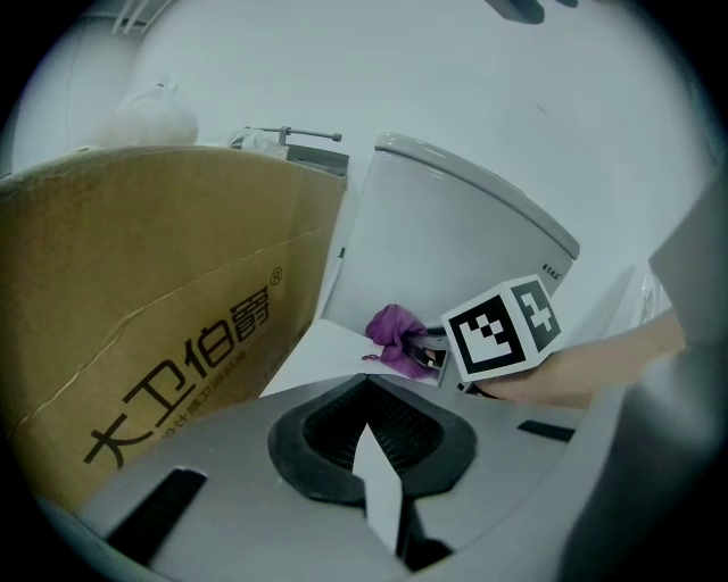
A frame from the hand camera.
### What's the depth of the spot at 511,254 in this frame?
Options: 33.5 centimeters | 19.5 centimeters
19.5 centimeters

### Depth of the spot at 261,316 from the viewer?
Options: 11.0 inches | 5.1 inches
11.0 inches

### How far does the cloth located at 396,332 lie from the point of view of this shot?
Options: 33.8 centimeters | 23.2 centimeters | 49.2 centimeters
23.2 centimeters

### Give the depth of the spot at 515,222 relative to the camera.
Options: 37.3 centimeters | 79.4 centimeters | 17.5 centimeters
17.5 centimeters

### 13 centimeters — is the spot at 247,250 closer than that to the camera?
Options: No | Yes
No

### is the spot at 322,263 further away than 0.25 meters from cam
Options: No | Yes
Yes

